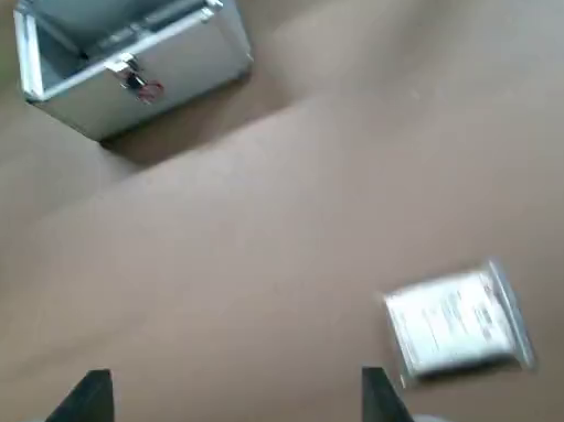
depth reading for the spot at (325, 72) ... 20.3 inches
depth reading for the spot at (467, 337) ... 14.9 inches
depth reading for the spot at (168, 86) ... 20.2 inches
